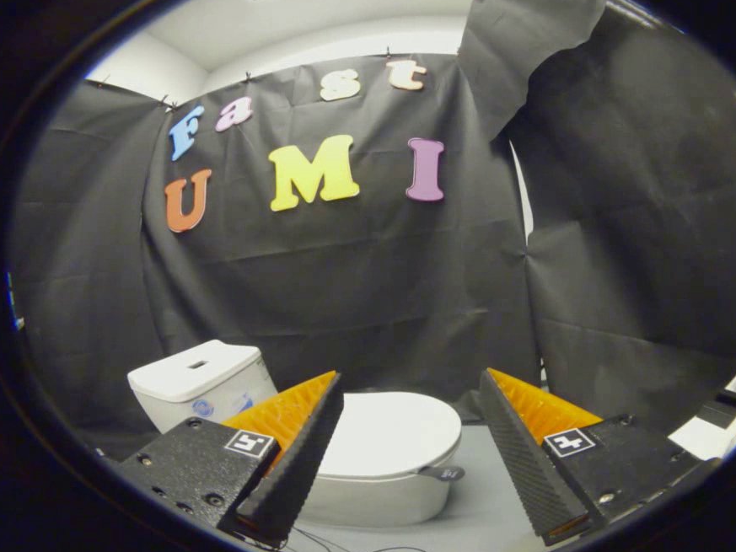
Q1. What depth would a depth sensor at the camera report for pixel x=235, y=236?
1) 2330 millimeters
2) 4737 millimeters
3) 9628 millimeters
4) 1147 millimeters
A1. 4

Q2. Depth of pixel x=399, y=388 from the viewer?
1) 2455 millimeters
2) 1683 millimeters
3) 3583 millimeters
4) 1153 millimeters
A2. 4

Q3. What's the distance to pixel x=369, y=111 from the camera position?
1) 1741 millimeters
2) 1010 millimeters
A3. 2

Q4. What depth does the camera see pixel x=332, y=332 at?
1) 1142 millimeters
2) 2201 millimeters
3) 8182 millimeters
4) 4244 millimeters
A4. 1

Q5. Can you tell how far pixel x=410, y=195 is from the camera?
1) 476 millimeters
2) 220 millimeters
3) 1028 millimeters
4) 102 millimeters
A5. 3

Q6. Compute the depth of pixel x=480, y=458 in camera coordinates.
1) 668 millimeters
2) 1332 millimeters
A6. 1

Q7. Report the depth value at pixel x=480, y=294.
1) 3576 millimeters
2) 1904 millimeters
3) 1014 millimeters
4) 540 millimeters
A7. 3

